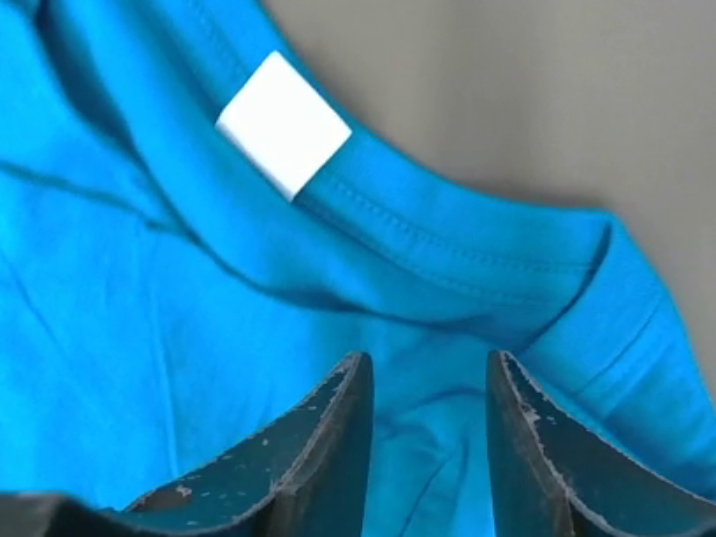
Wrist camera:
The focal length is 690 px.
Does the white tag at (278, 122) measure more than 5.6 centimeters in width? Reply YES or NO. -> NO
In the wrist camera image, does the white tag at (278, 122) need to be moved right or left to be at the teal t-shirt at (111, 300)? -> left
Say whether the white tag at (278, 122) appears up or down from the teal t-shirt at (111, 300) in the image. -> up
